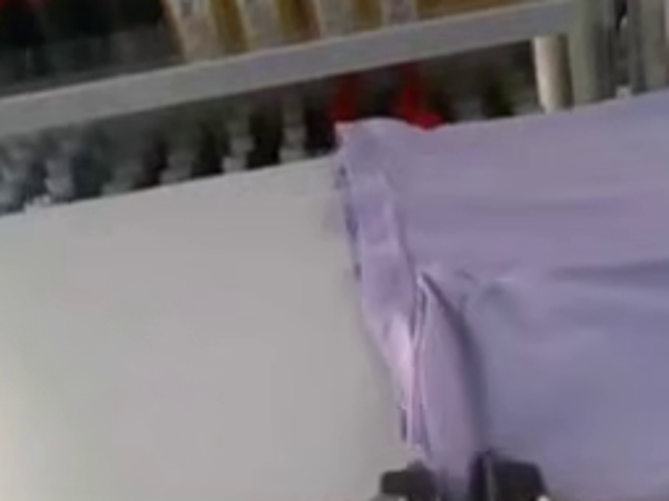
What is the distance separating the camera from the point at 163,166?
45.79 inches

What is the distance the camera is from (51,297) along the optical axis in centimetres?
37.3

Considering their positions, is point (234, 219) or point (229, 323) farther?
point (234, 219)

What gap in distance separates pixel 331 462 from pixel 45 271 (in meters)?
0.197

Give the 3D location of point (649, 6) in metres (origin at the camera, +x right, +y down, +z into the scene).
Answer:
(0.307, -0.237, 0.817)

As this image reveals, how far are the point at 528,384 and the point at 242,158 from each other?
84.0cm

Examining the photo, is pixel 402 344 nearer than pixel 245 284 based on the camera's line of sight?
Yes

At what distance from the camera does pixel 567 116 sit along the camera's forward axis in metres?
0.428

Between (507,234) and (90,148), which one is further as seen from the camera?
(90,148)

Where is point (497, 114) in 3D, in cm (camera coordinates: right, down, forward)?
(21.1, -17.5, 109.8)

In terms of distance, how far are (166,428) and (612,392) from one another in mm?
142

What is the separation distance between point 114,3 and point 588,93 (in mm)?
525

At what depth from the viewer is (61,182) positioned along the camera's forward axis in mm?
1093

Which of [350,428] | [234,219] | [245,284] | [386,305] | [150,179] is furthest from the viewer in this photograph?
[150,179]

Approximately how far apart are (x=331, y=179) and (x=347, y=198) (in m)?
0.033

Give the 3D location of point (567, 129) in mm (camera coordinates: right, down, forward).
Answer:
(115, -59, 414)

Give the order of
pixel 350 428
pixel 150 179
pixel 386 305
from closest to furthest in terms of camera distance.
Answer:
pixel 350 428
pixel 386 305
pixel 150 179

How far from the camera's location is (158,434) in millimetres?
280

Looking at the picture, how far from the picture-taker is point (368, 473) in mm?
255

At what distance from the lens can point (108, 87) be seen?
936mm

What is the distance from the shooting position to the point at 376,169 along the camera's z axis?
41.1 centimetres

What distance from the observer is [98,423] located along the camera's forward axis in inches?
11.44

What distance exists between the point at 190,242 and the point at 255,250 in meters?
0.036
